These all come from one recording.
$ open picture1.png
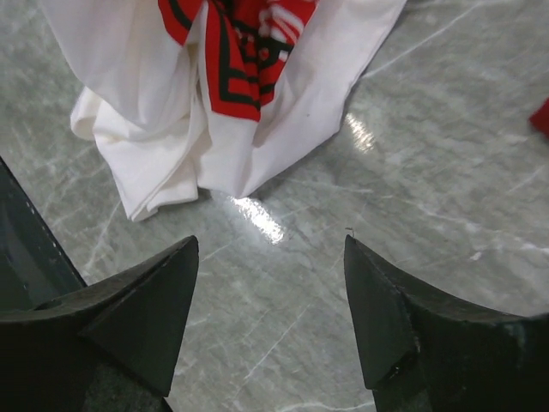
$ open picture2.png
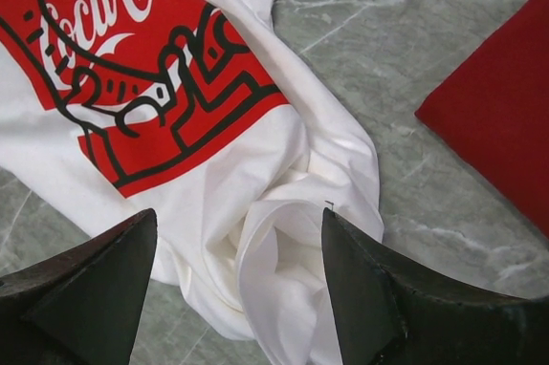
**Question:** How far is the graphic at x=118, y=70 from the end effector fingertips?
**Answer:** Close to 0.222 meters.

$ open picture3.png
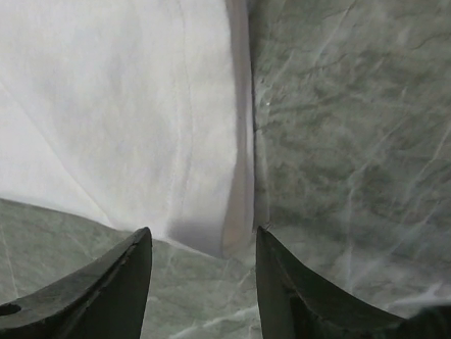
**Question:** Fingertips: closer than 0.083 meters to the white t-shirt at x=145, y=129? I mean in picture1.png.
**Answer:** No.

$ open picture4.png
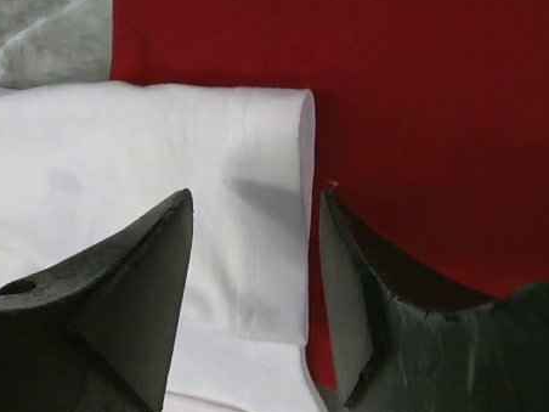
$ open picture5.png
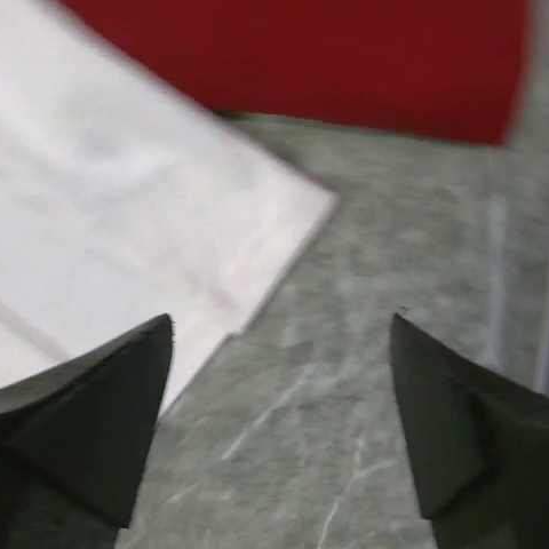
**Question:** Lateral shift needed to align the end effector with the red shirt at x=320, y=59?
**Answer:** Best guess: 0.016 meters right.

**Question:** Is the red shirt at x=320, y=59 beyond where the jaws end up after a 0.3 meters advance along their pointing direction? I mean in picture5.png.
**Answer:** No.

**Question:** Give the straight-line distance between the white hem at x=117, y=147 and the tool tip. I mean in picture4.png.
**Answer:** Approximately 0.066 meters.

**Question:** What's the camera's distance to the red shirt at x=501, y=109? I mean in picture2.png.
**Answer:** Depth: 0.234 meters.

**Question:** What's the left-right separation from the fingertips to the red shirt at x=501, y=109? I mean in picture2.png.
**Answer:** Estimate: 0.162 meters right.

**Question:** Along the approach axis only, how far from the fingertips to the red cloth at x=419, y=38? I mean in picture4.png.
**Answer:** It's 0.043 meters.

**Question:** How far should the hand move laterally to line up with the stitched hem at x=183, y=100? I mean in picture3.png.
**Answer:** Roughly 0.007 meters left.

